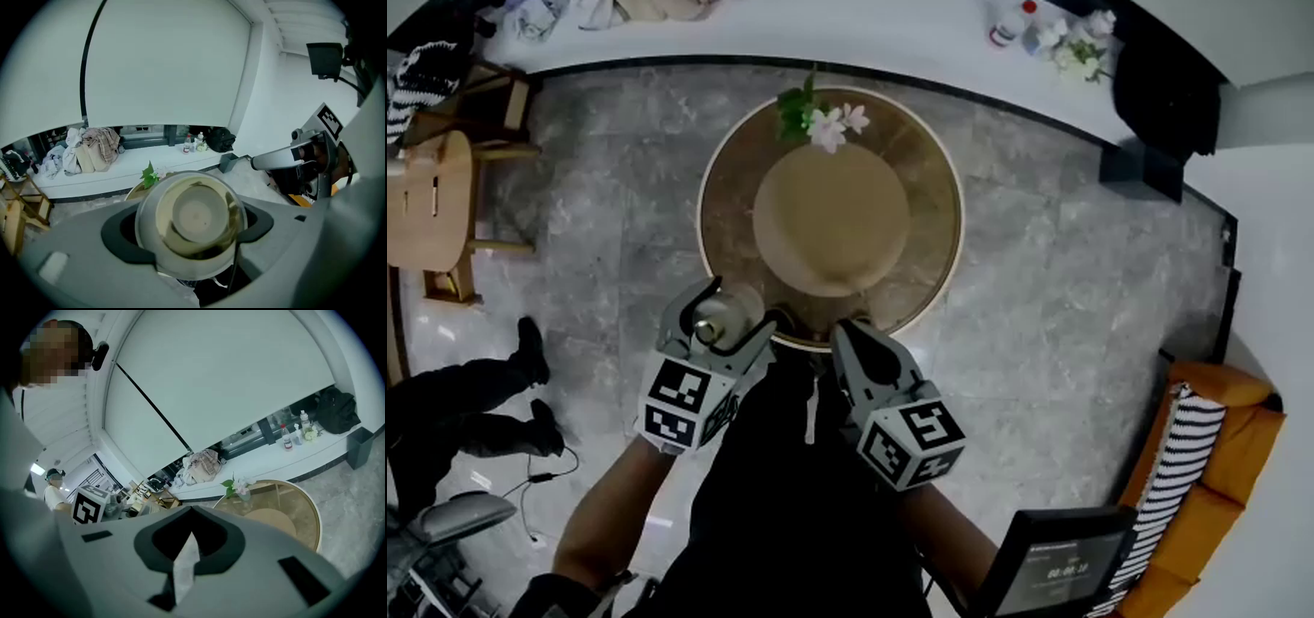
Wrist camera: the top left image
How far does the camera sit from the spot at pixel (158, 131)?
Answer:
about 47.6 inches
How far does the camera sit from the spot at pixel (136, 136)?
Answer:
about 42.0 inches
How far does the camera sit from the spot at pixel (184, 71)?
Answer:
about 27.2 inches
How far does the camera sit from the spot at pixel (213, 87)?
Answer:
about 36.4 inches
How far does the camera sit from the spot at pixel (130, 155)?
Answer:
about 32.9 inches
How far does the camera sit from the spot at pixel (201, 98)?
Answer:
about 36.5 inches
